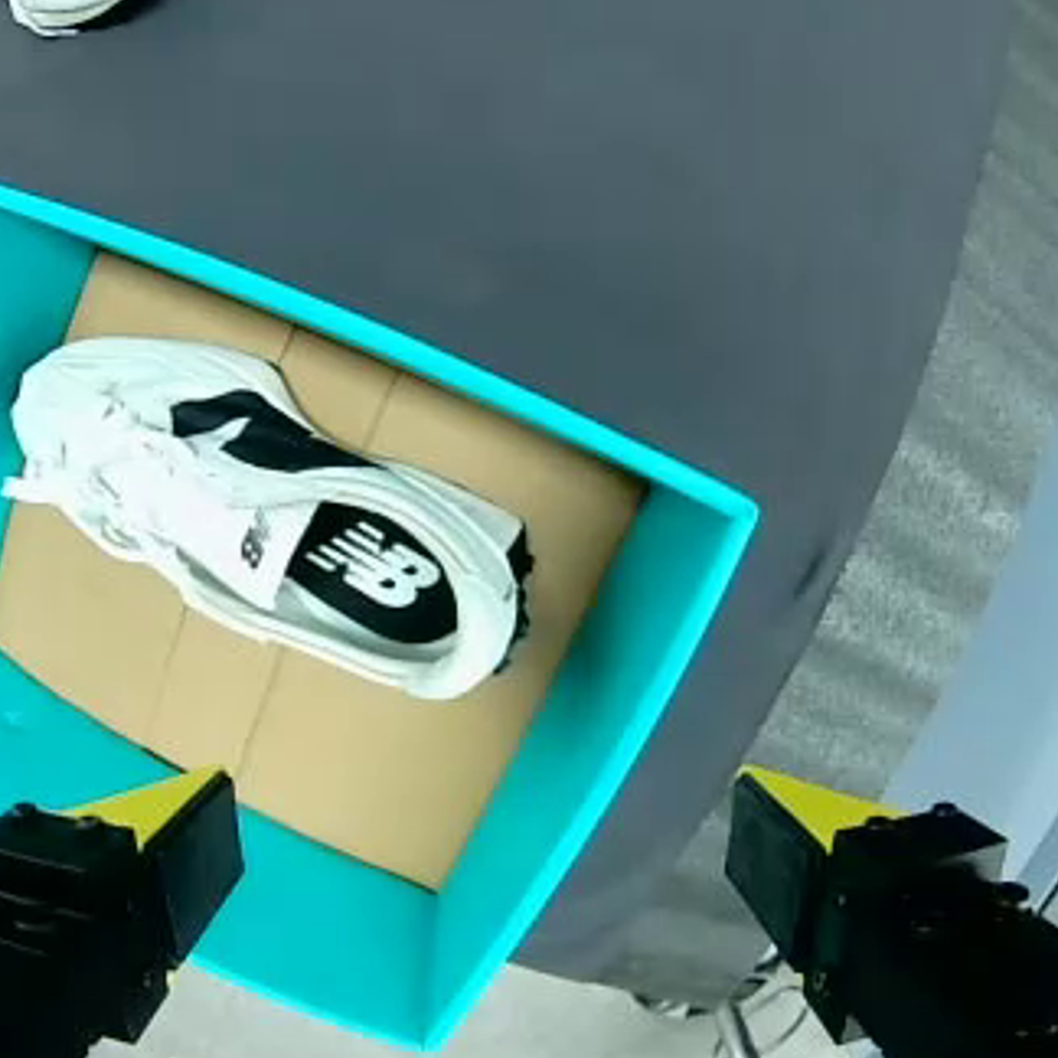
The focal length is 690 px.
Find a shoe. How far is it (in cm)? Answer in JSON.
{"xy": [177, 452], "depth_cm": 26.7}
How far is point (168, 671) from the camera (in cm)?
38.0
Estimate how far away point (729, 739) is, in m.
0.385
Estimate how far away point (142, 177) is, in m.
0.345
